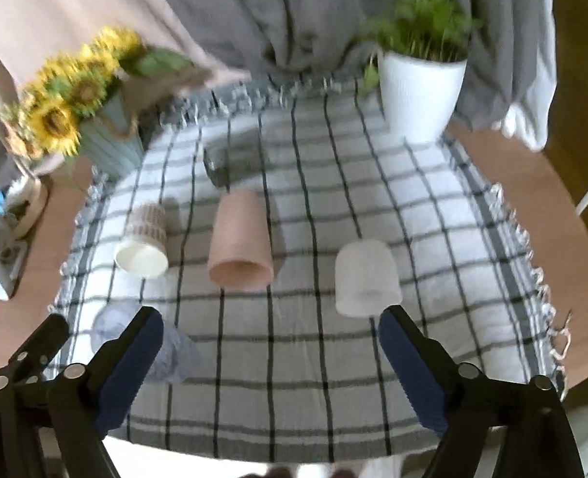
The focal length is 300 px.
- Tell me the distance from the viewpoint to the spot at <487, 204>. No need to be exact.
- It's about 14 in away.
- How far is the spot at <382, 406> to the spot at <237, 249>? No need to be exact.
- Close to 9 in.
- How far into the scene is the spot at <187, 425>, counting from the camera? No need to be exact.
- That's 11 in.
- Is the spot at <73, 312> more than 6.7 in from where the picture was taken?
- yes
- need distance the spot at <487, 204> to the spot at <73, 312>
No need to be exact.
- It's about 25 in.
- Distance between the spot at <187, 425> and the spot at <362, 349> please
No need to be exact.
- Roughly 8 in.
